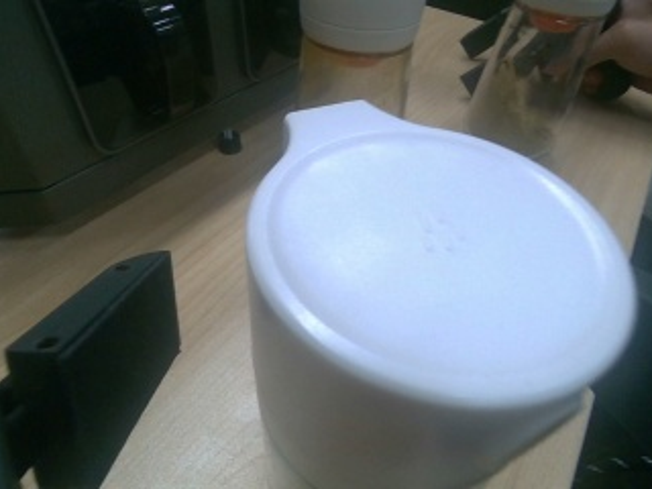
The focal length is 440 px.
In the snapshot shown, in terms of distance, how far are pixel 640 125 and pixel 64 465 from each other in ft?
1.44

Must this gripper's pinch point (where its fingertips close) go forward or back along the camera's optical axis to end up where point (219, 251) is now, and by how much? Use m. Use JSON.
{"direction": "forward", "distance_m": 0.120}

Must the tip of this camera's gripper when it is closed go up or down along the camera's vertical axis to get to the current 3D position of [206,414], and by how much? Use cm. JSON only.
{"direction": "down", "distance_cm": 5.8}

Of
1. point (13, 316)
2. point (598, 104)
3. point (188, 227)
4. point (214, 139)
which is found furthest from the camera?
point (598, 104)

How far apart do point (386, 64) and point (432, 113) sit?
171mm

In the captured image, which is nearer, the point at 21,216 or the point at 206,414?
the point at 206,414

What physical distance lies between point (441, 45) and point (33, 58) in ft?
1.33

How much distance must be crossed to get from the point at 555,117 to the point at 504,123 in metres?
0.03

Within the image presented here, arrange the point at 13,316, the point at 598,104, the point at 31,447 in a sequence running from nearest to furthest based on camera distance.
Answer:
the point at 31,447
the point at 13,316
the point at 598,104

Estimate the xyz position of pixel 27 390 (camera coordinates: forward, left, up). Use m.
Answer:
(0.062, 0.042, -0.021)

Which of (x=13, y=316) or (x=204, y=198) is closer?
(x=13, y=316)

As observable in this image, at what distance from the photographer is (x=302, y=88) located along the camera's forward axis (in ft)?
0.75

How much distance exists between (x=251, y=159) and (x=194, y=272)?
0.332 feet

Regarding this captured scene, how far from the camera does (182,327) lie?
19.9 cm

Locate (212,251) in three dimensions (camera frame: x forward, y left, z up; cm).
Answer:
(23.3, 5.9, -0.4)

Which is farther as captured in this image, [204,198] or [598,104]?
[598,104]

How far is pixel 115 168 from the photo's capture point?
231mm

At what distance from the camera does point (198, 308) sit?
206 mm

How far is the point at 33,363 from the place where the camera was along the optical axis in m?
0.06

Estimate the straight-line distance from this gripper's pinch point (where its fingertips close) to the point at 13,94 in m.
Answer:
0.16

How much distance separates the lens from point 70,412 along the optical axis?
0.06 m

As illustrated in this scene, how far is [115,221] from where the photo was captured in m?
0.24

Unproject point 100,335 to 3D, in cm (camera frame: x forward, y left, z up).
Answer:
(6.9, 3.5, -1.4)

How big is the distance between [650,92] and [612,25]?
6.4 centimetres

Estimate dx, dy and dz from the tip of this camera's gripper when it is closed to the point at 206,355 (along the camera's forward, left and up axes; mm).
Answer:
(76, 62, -40)

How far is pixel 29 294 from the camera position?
20.5 centimetres

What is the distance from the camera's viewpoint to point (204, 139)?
0.916ft
